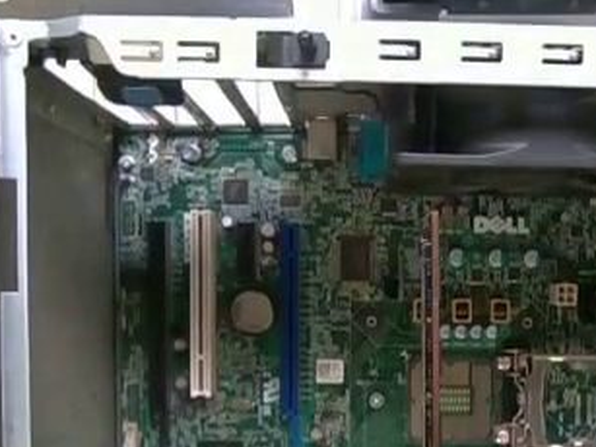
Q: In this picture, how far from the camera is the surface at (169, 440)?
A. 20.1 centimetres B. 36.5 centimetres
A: B. 36.5 centimetres
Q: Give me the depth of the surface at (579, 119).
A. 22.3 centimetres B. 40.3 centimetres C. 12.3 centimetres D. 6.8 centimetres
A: A. 22.3 centimetres
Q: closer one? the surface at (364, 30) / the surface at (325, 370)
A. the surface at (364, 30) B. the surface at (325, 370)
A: A. the surface at (364, 30)
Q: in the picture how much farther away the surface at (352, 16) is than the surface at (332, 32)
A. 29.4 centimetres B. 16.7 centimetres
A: B. 16.7 centimetres
